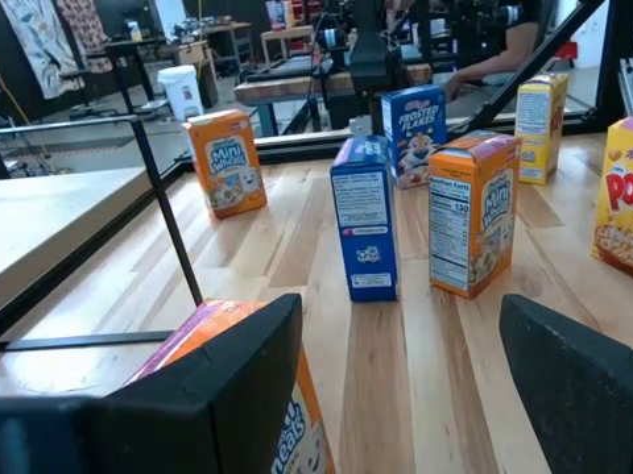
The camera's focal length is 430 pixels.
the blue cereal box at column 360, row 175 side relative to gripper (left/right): left
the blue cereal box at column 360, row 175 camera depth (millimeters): 314
